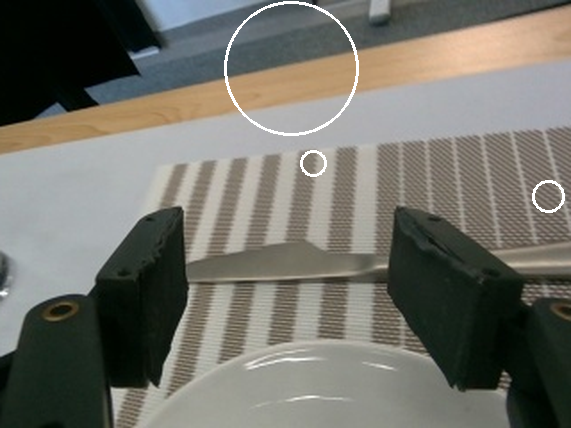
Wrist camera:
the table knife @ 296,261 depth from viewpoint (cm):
19.0
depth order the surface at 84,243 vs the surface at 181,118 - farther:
surface at 181,118
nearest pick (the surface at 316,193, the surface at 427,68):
surface at 316,193
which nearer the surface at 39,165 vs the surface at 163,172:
surface at 163,172
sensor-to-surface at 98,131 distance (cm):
36.3
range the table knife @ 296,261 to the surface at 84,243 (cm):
15.3
